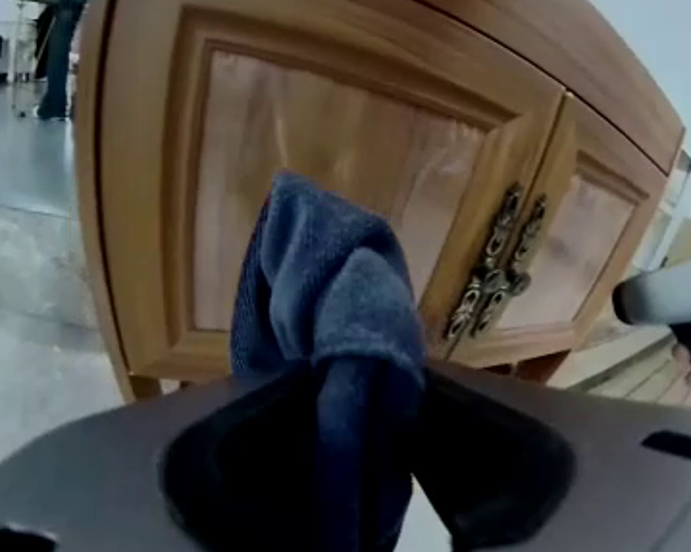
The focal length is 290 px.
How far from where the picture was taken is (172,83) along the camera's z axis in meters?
0.105

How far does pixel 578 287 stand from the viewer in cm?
30.4

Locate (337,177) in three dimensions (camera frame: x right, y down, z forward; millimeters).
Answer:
(-5, -56, 159)

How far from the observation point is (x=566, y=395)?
2.26 inches

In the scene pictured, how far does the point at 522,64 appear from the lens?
0.132m

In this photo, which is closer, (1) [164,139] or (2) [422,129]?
(1) [164,139]

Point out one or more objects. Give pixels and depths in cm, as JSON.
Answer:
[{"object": "dark blue cloth", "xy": [330, 297], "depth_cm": 8.0}]

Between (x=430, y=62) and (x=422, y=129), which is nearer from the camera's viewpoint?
(x=430, y=62)

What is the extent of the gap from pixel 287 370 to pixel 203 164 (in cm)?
11.7

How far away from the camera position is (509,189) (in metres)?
0.183

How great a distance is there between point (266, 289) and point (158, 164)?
96 mm

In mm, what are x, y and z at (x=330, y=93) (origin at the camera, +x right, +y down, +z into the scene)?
(-9, -93, 130)

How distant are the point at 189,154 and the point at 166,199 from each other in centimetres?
2.7

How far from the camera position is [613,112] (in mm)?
166

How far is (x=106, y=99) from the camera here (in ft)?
0.324

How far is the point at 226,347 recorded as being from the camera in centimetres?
20.7

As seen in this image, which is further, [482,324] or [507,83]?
[482,324]

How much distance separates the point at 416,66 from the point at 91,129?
0.169 metres
